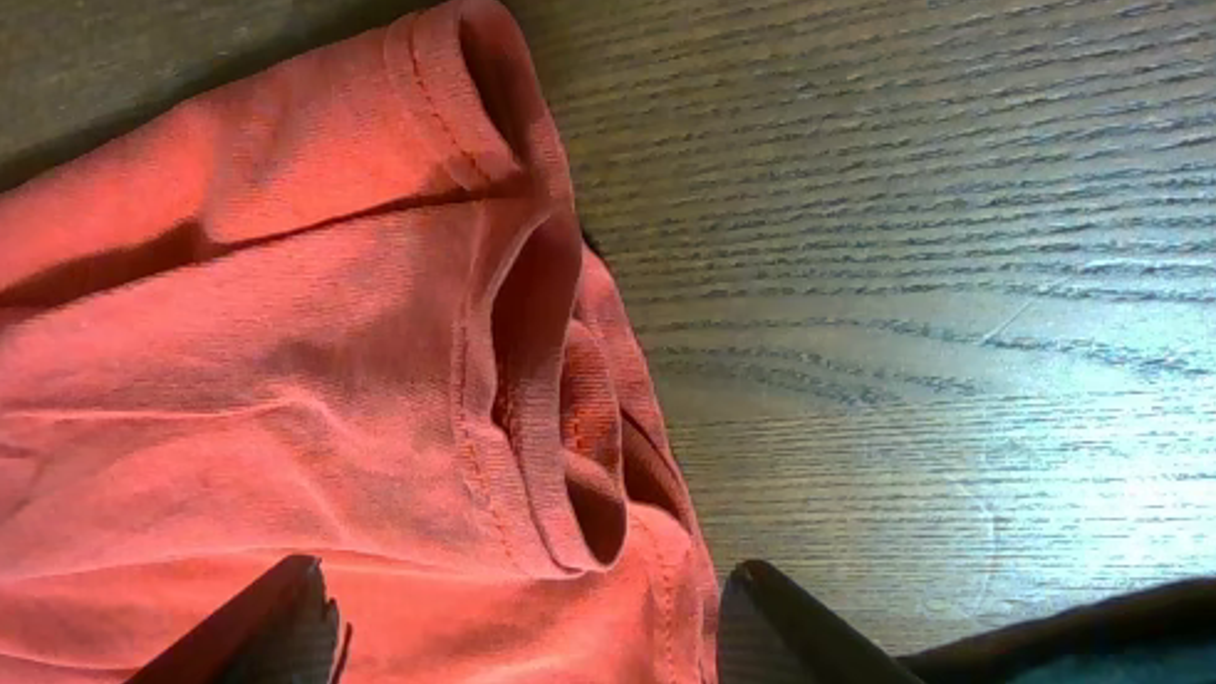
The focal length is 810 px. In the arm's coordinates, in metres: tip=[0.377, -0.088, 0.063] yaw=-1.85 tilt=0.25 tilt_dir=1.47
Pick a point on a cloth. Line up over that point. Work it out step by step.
Cloth: pixel (258, 345)
Where the gripper would land: (574, 444)
Error right in the image ≈ -0.070 m
Error up in the image ≈ -0.007 m (measured in the arm's xy plane; from this camera angle, the point appears above the landing spot)
Image right, in the arm's axes = (cos(yaw), sin(yaw)) = (cos(-1.85), sin(-1.85)) = (-0.276, -0.961)
Image up, in the arm's axes = (-sin(yaw), cos(yaw)) = (0.961, -0.276)
Move = error right · image right + error up · image up = -0.070 · (-0.276, -0.961) + (-0.007) · (0.961, -0.276) = (0.013, 0.069) m
Goal = tip + move = (0.377, -0.088) + (0.013, 0.069) = (0.390, -0.019) m
Distance to move = √(0.013² + 0.069²) = 0.070 m
Lined up already (within 0.02 m)? 0.070 ≥ 0.02, so no
